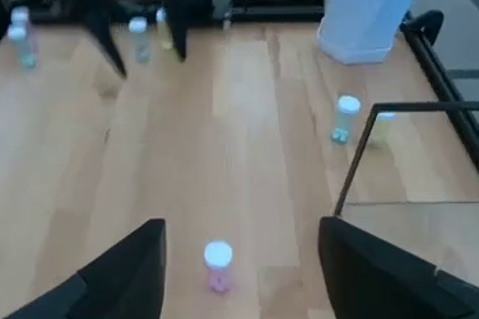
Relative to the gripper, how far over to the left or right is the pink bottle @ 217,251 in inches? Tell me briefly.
Something like 0.2in left.
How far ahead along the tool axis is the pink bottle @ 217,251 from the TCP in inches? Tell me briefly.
Close to 9.4in.
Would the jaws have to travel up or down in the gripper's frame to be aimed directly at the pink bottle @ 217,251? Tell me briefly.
Move the gripper down.
